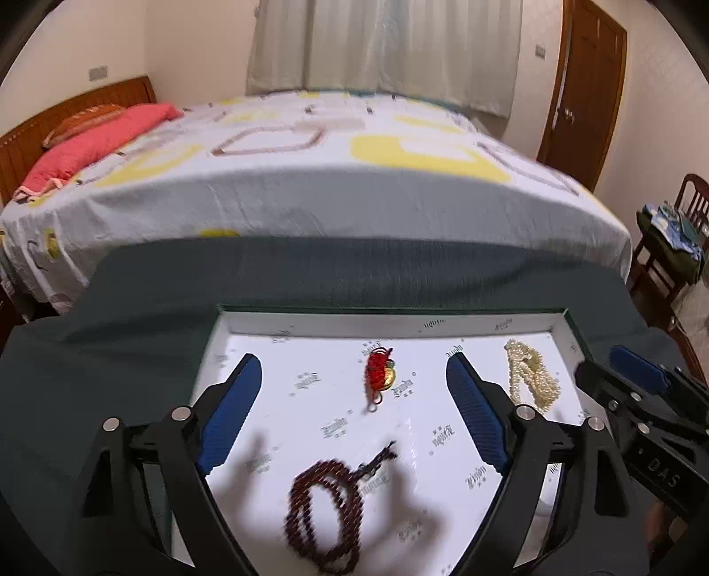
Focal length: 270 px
[INFO] less depth (the spot at column 460, row 332 vs the spot at column 276, row 426): The spot at column 276, row 426
[INFO] distance from the spot at column 431, row 480 to the spot at column 460, row 332: 5.1 inches
[INFO] camera-to-spot at column 298, row 169 distance: 13.3 inches
[INFO] depth order the spot at column 431, row 480 vs the spot at column 439, row 161 - farther: The spot at column 439, row 161
[INFO] the spot at column 386, row 421 camera range: 6.9 inches
[INFO] the spot at column 438, row 475 depth estimate: 5.7 inches
